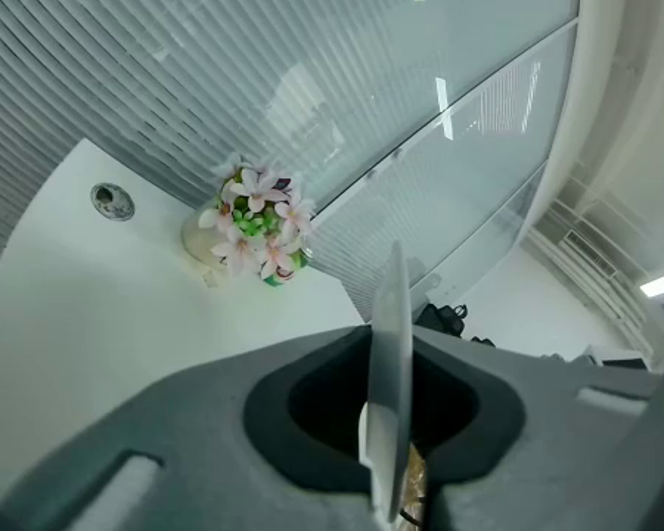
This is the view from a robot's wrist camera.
Of pixel (x=481, y=118) and pixel (x=385, y=241), which lies nearer to the camera?
Answer: pixel (x=481, y=118)
Compare pixel (x=182, y=235) with pixel (x=453, y=199): which one is closer to the camera?
Answer: pixel (x=182, y=235)
Which has the larger distance to the camera, pixel (x=477, y=328) or pixel (x=480, y=176)?
Answer: pixel (x=477, y=328)
what is distance of pixel (x=430, y=59) to the camera
No need to be exact.
Answer: about 35 cm
